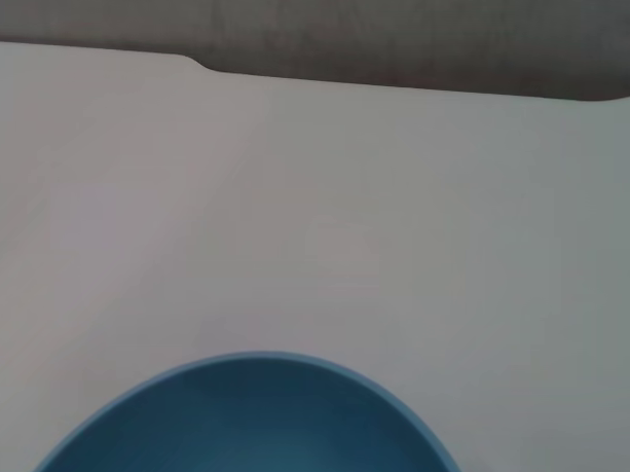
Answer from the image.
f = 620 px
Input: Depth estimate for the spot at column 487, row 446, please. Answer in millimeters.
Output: 279 mm
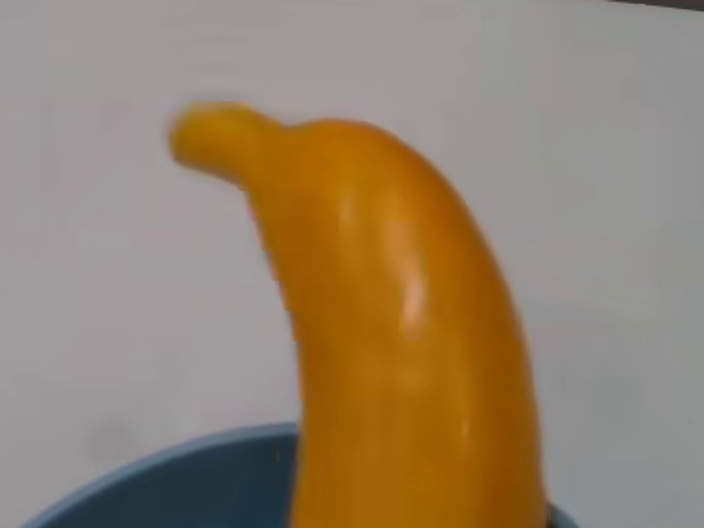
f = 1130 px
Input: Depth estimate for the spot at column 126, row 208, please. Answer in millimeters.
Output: 483 mm
